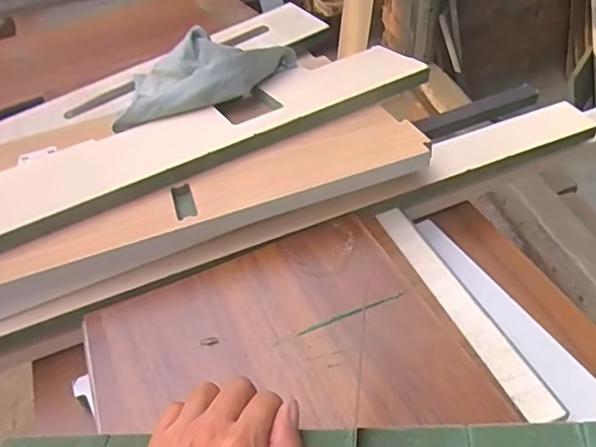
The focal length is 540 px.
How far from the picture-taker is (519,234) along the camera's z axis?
4.270ft

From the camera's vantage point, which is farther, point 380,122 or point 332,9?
point 332,9

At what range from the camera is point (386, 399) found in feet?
1.22

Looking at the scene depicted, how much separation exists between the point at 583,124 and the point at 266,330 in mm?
402

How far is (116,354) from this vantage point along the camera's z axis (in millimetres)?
418

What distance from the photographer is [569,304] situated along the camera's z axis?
1.558 ft

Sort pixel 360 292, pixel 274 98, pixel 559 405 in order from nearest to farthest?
pixel 559 405
pixel 360 292
pixel 274 98

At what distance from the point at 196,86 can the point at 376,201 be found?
0.23 m

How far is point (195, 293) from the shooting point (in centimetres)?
44.9

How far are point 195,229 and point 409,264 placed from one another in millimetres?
186

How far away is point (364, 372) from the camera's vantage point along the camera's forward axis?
38.7 cm

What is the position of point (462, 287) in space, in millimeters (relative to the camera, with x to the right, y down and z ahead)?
(137, 53, 447)

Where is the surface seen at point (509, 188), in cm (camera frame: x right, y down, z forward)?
(54.5, -9.0, 138.3)

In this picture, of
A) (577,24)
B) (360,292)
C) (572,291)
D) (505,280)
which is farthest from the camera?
(577,24)

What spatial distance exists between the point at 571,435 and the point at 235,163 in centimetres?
34.8

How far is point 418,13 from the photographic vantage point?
5.593ft

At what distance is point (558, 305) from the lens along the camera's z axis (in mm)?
471

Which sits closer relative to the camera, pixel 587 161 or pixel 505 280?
pixel 505 280

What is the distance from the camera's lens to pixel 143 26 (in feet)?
3.38

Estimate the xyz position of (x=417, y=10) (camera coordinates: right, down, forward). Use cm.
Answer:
(37.8, -67.7, 170.6)

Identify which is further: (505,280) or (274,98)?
(274,98)

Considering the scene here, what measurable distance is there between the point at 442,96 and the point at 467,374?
1.50 metres

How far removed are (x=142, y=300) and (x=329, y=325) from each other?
0.16m
